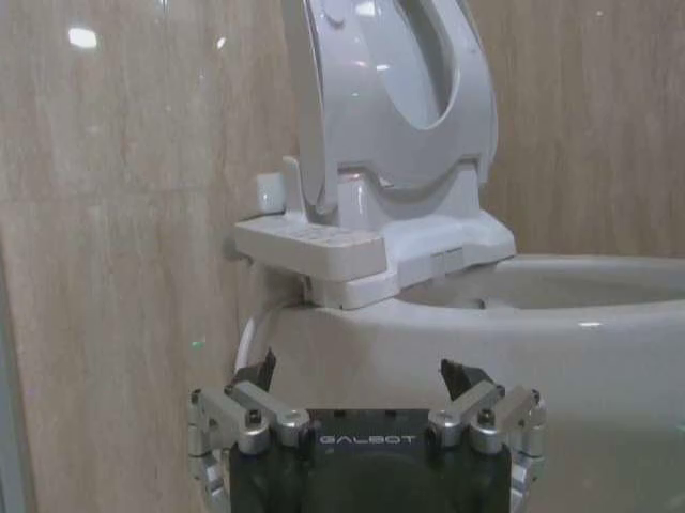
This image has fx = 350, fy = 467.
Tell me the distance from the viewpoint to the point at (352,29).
0.504 meters

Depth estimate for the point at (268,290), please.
0.549 meters

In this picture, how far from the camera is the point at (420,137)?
0.551 meters

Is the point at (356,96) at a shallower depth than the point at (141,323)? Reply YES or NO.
YES

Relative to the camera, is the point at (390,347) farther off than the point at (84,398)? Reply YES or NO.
NO

